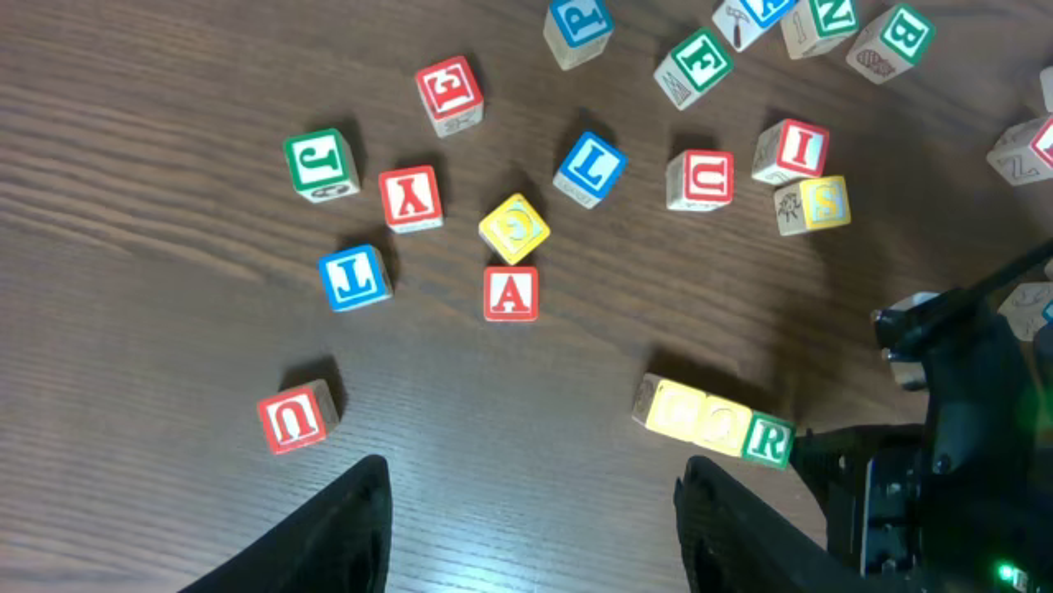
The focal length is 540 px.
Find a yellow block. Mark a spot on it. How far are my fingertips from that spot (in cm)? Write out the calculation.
Where the fingertips would meet: pixel (524, 486), depth ≈ 9.5 cm
Yellow block: pixel (514, 229), depth ≈ 30.4 cm
Forward = object depth - fingertip depth = 30.4 - 9.5 = 20.9 cm
Right of the fingertips ≈ -0.8 cm
Down from the fingertips ≈ -7.1 cm
Straight-line distance = √(forward² + right² + down²) = √(20.9² + (-0.8)² + (-7.1)²) = 22.1 cm
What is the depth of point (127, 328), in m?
0.31
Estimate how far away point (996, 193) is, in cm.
36.8
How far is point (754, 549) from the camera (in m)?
0.06
